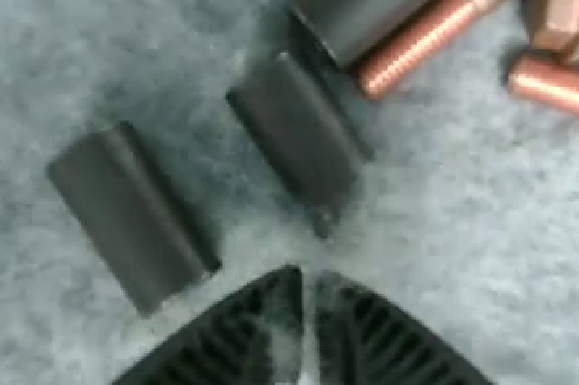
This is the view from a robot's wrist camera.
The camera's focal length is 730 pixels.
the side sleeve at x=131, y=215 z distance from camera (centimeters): 13.5
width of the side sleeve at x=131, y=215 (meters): 0.019
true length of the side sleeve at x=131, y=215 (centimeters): 3.4
